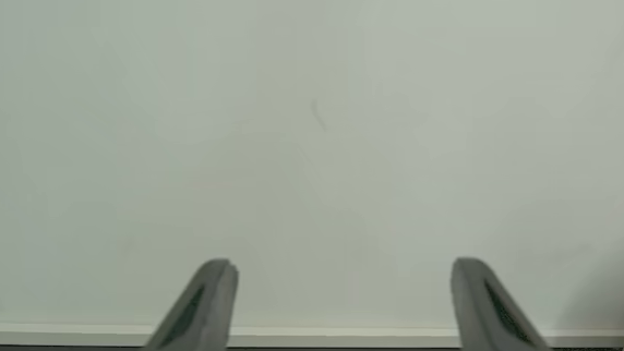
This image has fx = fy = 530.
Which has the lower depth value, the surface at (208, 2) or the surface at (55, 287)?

The surface at (208, 2).

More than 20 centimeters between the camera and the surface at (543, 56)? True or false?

True.

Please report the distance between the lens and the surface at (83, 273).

62.8 centimeters.

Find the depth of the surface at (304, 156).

59.2 centimeters.

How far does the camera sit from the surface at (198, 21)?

52.1 centimeters.

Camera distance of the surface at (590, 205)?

66.2 centimeters.

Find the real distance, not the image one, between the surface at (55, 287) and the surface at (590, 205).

67.0 centimeters.

